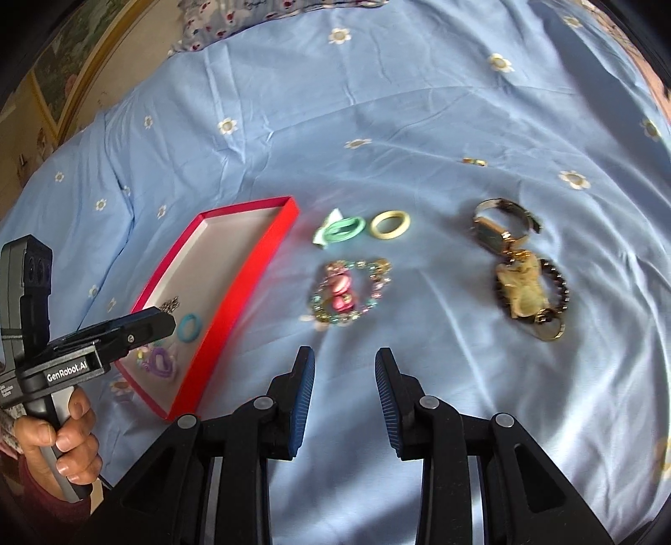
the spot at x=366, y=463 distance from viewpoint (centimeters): 12
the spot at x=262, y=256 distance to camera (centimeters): 27
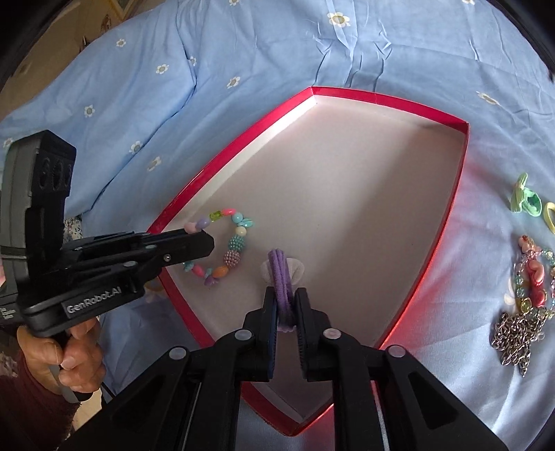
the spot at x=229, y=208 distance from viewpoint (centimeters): 20
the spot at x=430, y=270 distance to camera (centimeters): 11
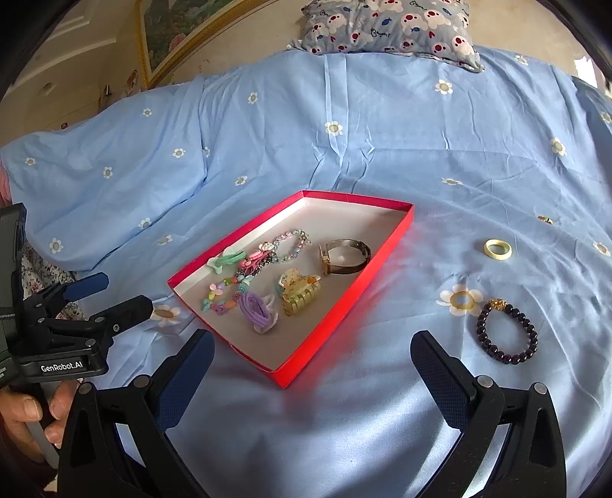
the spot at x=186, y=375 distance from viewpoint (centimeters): 7
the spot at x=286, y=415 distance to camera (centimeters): 13
